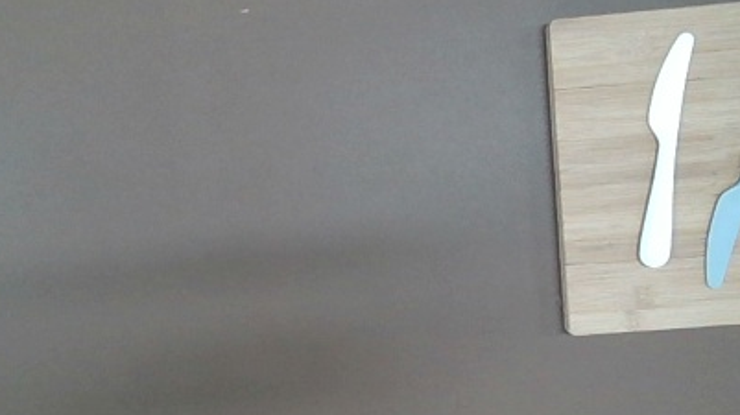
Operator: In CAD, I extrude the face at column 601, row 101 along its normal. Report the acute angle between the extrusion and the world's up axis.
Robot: 1°.
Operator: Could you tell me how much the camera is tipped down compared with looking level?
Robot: 87°.
